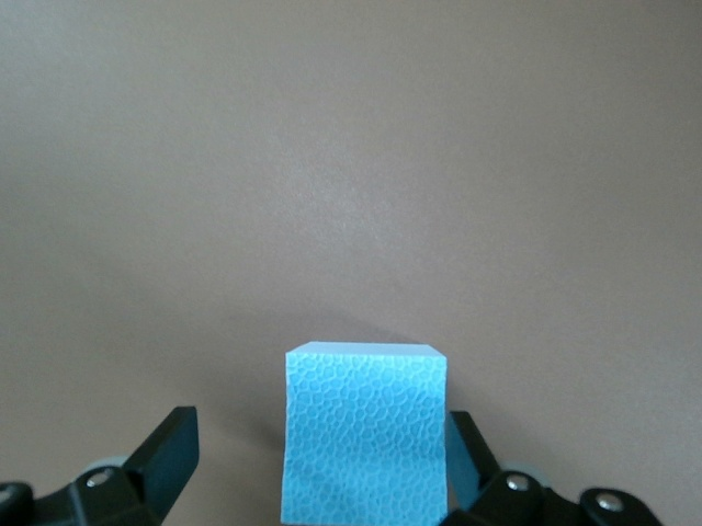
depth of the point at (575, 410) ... 0.21 m
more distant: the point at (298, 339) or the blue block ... The point at (298, 339)
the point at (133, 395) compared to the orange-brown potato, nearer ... Not found
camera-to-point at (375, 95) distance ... 0.23 m
